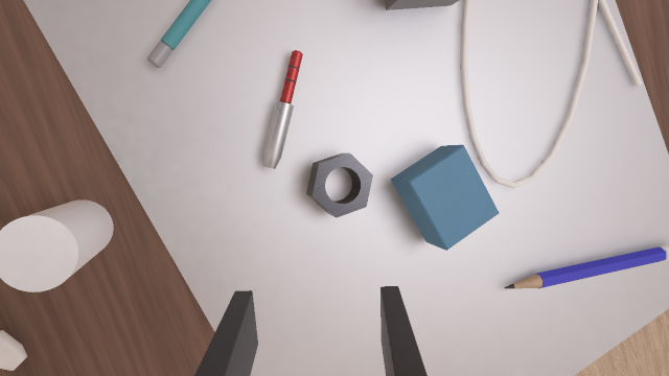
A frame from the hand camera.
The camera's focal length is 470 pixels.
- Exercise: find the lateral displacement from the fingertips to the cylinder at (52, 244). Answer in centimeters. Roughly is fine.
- Left by 10cm.
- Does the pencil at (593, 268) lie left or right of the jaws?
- Right.
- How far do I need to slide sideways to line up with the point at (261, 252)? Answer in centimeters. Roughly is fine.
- Left by 4cm.
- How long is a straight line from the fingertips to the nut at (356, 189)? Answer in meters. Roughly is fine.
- 0.13m.
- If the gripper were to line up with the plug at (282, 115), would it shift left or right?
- Left.
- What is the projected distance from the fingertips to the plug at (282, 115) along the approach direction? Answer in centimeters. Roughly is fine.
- 13cm.
